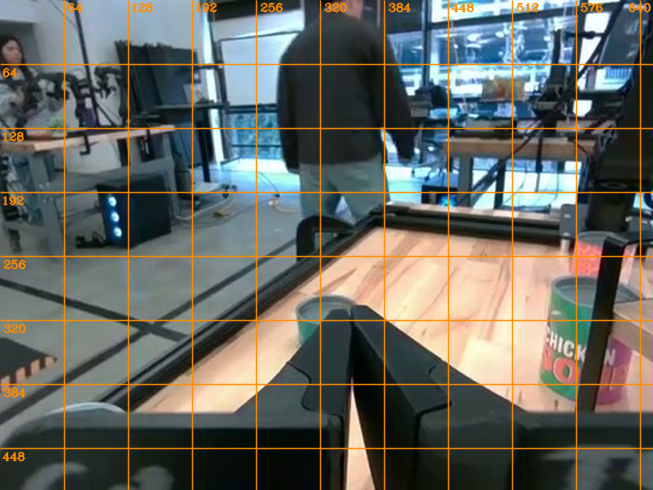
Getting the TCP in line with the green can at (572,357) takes 20 cm right and 14 cm down.
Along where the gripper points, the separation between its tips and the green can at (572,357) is 20 cm.
